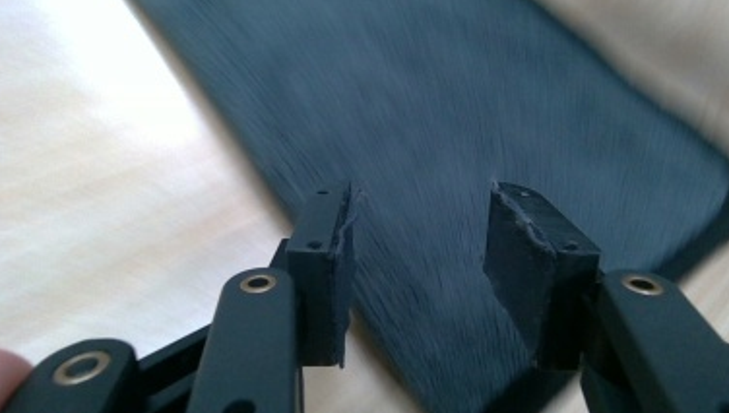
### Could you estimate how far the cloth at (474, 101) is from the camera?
Approx. 18.8 cm

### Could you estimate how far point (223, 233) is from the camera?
Approx. 13.6 cm

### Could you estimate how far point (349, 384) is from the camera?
Approx. 11.6 cm

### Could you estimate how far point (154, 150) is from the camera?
Approx. 14.9 cm

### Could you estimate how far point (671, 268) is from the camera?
Approx. 15.4 cm

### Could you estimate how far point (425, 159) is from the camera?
Approx. 16.4 cm

